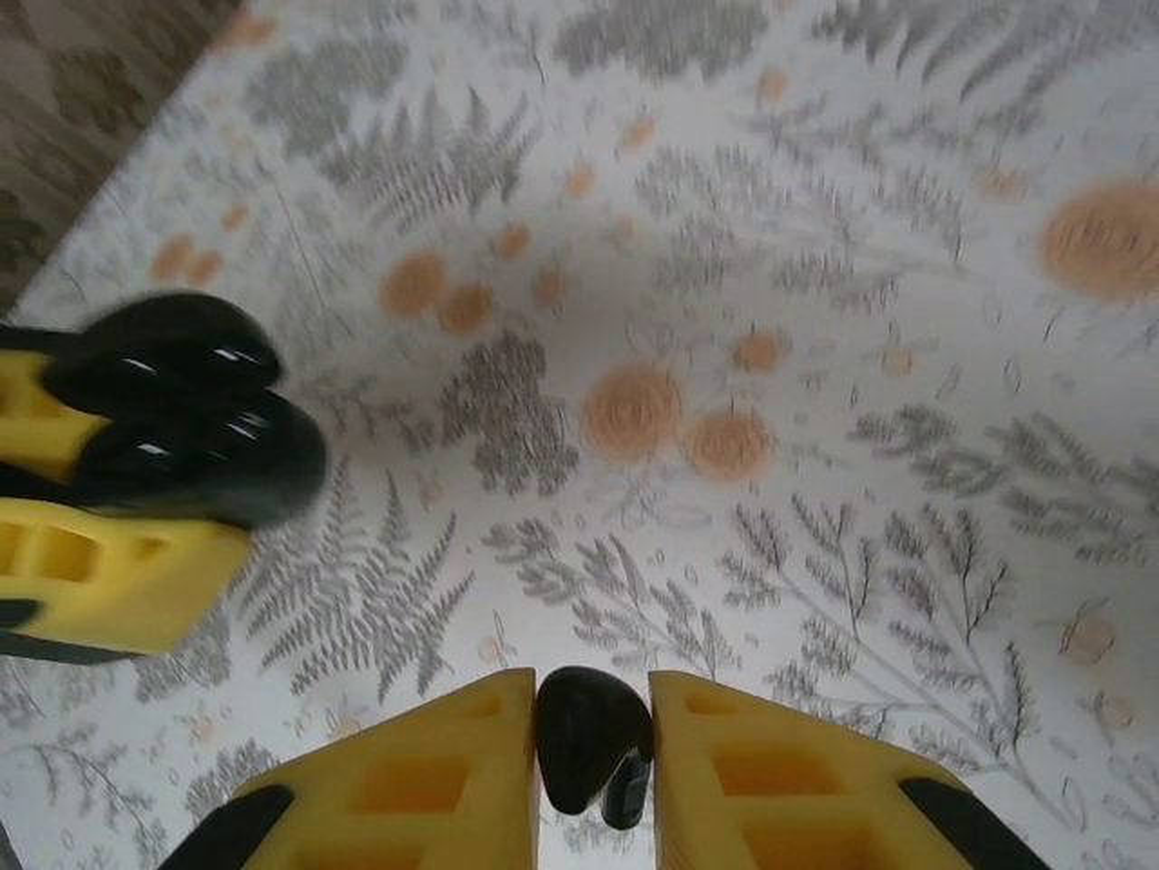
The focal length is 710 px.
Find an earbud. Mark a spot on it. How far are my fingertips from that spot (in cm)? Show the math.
Where the fingertips would meet: at (593, 704), depth ≈ 9.3 cm
Earbud: at (589, 734), depth ≈ 8.2 cm
Ahead = object depth − fingertip depth = 8.2 − 9.3 = -1.1 cm
Right of the fingertips ≈ -0.1 cm
Down from the fingertips ≈ -0.1 cm
Straight-line distance = √(ahead² + right² + down²) = √((-1.1)² + (-0.1)² + (-0.1)²) = 1.1 cm
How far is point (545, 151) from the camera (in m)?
0.354
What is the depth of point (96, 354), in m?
0.131
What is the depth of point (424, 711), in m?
0.079
